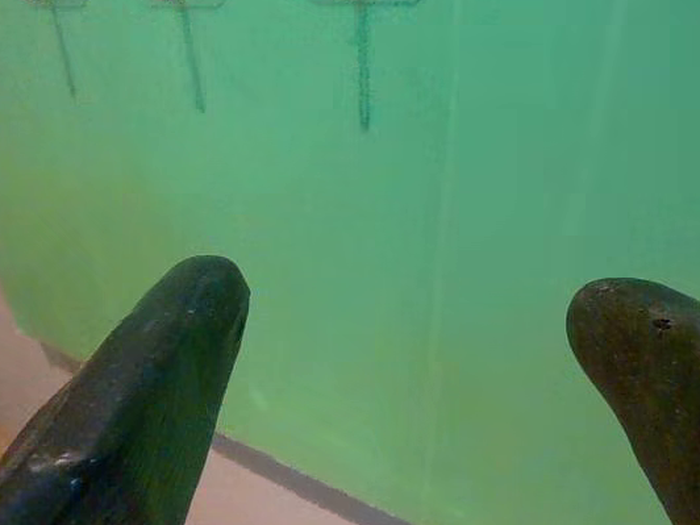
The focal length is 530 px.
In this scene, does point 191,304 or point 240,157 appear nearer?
point 191,304

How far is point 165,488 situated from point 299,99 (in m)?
0.20

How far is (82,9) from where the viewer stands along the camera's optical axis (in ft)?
0.94

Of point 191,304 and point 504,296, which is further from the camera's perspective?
point 504,296

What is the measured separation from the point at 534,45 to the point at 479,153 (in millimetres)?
44

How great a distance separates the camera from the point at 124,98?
301mm

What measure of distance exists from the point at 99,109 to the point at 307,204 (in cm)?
15.3

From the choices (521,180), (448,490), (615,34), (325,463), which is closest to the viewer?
(615,34)

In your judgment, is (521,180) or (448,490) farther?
(448,490)

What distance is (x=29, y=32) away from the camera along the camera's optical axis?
32.4 cm

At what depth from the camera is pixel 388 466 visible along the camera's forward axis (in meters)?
0.33

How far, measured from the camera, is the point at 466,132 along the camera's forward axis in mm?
202

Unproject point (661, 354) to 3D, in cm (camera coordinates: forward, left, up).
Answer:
(7.4, -4.5, -1.3)

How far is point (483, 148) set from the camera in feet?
0.66

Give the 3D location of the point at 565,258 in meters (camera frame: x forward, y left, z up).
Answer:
(0.203, -0.084, 0.002)

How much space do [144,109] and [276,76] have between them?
100 millimetres

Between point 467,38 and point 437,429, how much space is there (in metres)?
0.20

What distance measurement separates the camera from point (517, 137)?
19.2cm

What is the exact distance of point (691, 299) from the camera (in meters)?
0.08

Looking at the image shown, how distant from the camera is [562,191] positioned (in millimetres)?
192

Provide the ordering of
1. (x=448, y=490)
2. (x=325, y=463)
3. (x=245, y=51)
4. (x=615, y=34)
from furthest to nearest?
(x=325, y=463), (x=448, y=490), (x=245, y=51), (x=615, y=34)

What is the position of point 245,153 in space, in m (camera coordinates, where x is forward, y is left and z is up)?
(0.270, 0.053, 0.055)

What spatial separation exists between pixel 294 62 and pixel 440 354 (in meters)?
0.15
